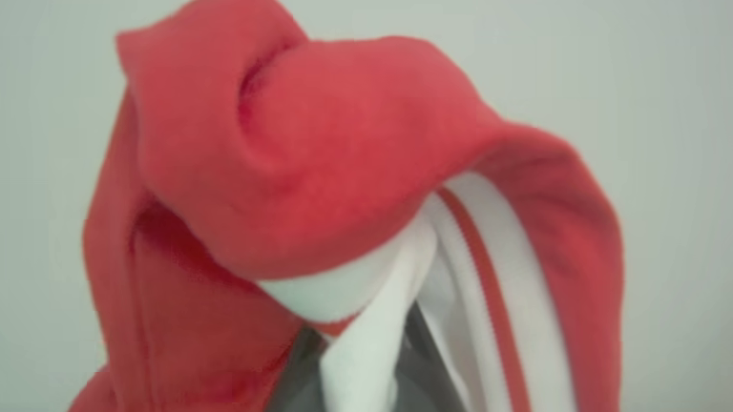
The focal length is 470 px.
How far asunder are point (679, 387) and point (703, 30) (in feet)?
1.705

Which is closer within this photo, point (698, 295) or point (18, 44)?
point (18, 44)

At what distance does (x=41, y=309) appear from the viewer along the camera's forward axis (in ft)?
1.311

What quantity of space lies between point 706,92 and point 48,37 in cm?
62.8

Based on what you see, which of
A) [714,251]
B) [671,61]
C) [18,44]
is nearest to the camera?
[18,44]

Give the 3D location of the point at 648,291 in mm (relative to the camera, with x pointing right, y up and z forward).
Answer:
(370, -111, 595)

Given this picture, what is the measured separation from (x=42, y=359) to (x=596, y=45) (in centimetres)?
61.6

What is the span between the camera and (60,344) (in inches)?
16.28

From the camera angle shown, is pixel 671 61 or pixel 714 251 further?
pixel 714 251

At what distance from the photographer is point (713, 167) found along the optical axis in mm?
555

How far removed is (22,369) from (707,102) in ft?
2.510

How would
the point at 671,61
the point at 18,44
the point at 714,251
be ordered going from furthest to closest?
the point at 714,251 > the point at 671,61 > the point at 18,44

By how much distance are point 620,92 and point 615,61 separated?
0.032 meters

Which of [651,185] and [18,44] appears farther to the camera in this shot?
[651,185]

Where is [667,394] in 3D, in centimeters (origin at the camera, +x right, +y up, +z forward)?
(47.3, -29.3, 68.3)

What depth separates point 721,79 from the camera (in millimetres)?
518

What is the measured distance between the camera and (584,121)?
491 mm

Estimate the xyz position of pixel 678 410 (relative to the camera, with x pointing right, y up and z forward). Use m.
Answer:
(0.510, -0.331, 0.706)

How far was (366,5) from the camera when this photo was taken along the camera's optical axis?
40.6 centimetres

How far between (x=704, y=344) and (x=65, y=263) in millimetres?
836

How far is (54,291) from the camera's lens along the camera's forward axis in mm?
398

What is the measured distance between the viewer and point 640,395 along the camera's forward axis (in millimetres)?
667

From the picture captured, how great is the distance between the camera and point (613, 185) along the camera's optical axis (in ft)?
1.724
